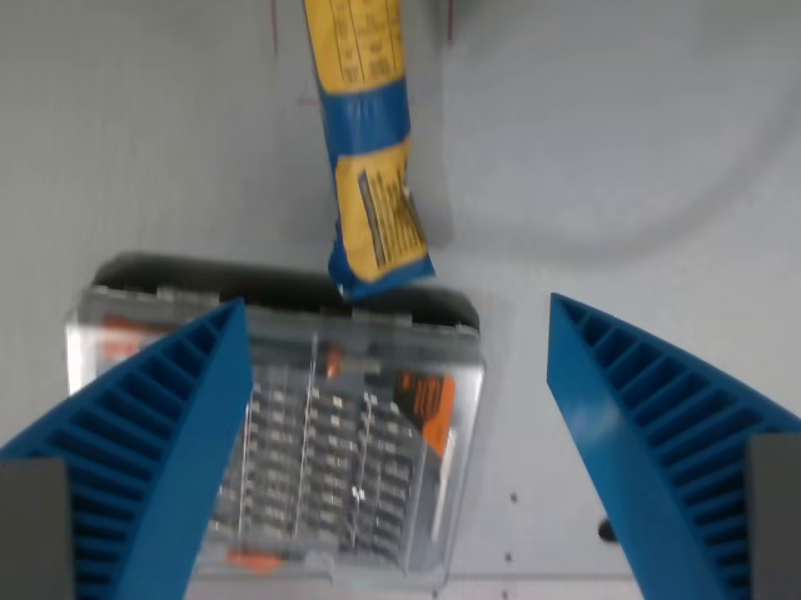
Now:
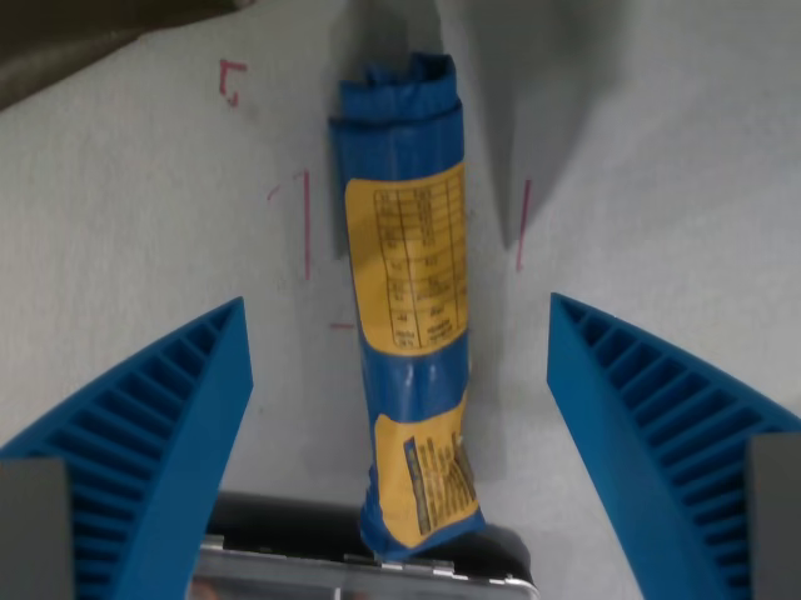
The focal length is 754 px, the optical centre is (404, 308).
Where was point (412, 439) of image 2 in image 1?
[364, 172]
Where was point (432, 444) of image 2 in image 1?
[381, 177]
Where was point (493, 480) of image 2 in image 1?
[443, 245]
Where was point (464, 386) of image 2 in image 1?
[407, 132]
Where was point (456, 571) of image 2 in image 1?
[414, 322]
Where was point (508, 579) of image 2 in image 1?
[458, 327]
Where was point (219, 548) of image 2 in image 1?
[215, 301]
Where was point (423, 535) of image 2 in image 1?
[380, 269]
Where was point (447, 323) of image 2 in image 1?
[385, 61]
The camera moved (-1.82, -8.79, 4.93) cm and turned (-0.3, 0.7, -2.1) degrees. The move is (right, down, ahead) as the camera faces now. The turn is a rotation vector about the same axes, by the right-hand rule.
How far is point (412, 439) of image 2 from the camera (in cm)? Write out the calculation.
In image 1: (364, 172)
Lens distortion: small
Without the rotation = (364, 172) rotated by (0.3, -0.7, 2.1) degrees = (360, 166)
Parallax in y = 166 − 439 = -273 px
Pixels from centre = 166 − 308 = -142 px
Depth = (focal length × move down − pixels from centre × move ahead) ÷ parallax = (754 × (-8.79) − (-142) × 4.93) ÷ (-273) = (-6627.66 − (-700.06)) ÷ (-273) = -5927.6 ÷ (-273) = 21.7 cm
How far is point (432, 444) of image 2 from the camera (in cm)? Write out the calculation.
In image 1: (381, 177)
Lens distortion: small
Without the rotation = (381, 177) rotated by (0.3, -0.7, 2.1) degrees = (377, 172)
Parallax in y = 172 − 444 = -272 px
Pixels from centre = 172 − 308 = -136 px
Depth = (focal length × move down − pixels from centre × move ahead) ÷ parallax = (754 × (-8.79) − (-136) × 4.93) ÷ (-272) = (-6627.66 − (-670.48)) ÷ (-272) = -5957.18 ÷ (-272) = 21.9 cm
